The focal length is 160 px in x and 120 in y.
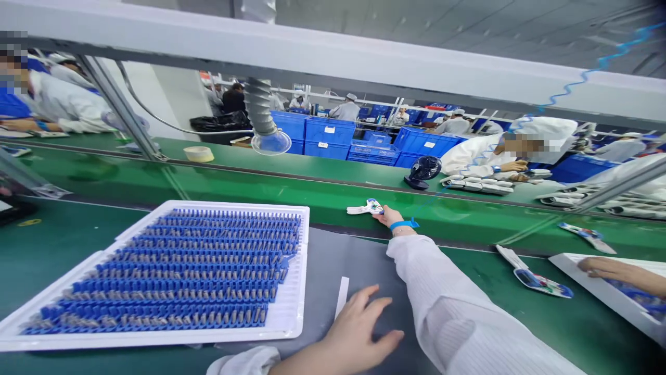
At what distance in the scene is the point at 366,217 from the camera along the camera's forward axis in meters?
0.56

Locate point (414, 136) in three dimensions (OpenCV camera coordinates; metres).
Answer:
(1.023, -0.821, 1.879)

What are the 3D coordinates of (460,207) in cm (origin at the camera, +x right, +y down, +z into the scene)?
(108.5, 18.8, 130.4)

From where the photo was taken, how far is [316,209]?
1.894 ft

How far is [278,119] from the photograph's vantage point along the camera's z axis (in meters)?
1.84

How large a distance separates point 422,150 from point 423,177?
149.5 centimetres

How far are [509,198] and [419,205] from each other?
1.793ft

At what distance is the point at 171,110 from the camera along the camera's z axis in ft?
5.32

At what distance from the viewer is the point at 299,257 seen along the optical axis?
344 millimetres

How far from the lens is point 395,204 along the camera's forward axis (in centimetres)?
92.5

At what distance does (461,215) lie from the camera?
4.080 ft

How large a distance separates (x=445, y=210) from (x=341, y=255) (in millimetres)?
1304

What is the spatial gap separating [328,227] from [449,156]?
1169 mm

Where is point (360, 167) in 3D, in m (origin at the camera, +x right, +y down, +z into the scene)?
(0.225, -0.194, 1.066)

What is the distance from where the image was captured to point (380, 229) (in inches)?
20.07

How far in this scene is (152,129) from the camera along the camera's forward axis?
1.32 metres

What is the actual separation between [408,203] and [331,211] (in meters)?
0.63
